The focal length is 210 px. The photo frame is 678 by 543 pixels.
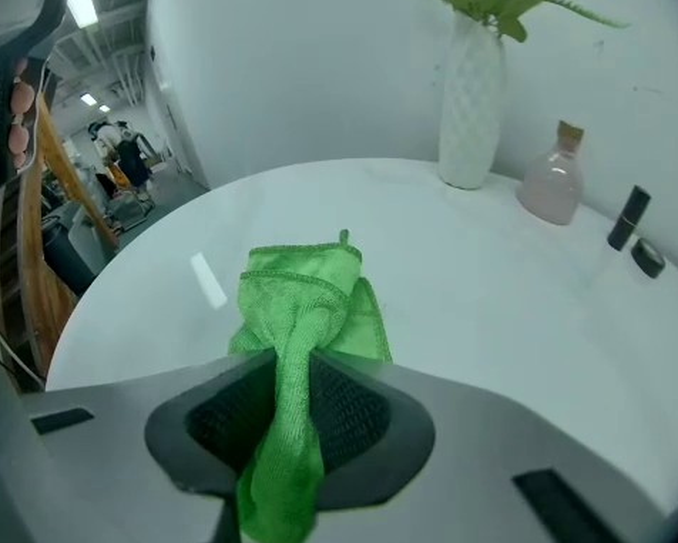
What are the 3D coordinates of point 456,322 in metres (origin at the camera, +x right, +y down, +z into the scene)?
(0.079, 0.035, 0.140)

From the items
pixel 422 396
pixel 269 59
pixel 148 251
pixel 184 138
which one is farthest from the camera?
pixel 184 138

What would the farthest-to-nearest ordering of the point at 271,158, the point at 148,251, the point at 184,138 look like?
the point at 184,138, the point at 271,158, the point at 148,251

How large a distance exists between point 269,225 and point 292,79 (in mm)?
536

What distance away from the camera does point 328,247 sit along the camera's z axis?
5.54 inches

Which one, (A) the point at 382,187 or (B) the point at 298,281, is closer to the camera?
(B) the point at 298,281

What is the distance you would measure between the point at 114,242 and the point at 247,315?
8.152ft

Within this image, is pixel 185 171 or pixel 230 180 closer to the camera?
pixel 230 180

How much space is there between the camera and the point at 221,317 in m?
0.150

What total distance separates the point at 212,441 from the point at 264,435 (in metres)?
0.048

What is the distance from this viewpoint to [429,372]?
120 millimetres

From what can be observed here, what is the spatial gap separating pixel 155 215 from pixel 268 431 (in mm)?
2790

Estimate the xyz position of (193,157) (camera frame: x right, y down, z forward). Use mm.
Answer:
(-1624, -1289, 1874)

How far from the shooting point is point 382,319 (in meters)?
0.143

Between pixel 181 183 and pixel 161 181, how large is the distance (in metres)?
0.685

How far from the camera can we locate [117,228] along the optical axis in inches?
63.67

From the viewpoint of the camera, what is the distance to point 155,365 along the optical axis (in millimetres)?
119

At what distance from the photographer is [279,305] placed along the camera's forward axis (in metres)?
0.121

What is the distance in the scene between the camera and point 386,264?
0.178 meters

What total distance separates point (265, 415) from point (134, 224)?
283.3cm

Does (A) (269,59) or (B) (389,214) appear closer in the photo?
(B) (389,214)

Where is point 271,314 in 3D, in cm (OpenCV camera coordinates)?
(-3.8, 2.5, 11.9)

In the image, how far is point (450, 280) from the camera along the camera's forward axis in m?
0.163
